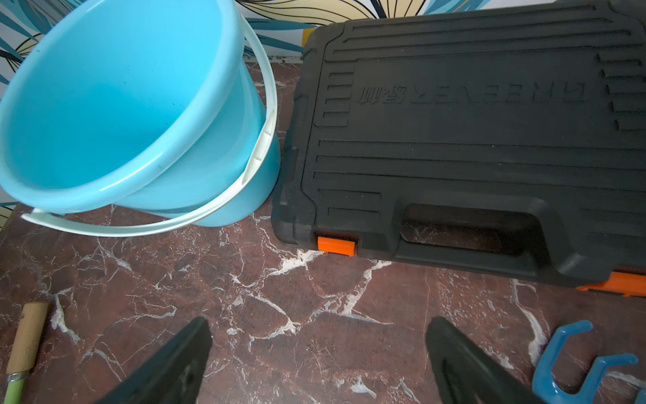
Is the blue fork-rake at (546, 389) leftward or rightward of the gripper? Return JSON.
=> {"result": "right"}
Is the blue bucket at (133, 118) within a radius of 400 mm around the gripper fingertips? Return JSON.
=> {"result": true}
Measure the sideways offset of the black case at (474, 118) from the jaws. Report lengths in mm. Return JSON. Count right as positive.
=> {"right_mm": 149}
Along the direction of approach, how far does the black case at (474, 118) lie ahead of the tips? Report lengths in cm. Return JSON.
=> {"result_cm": 16.5}
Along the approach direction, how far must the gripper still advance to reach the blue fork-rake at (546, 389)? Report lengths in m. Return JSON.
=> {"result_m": 0.048}
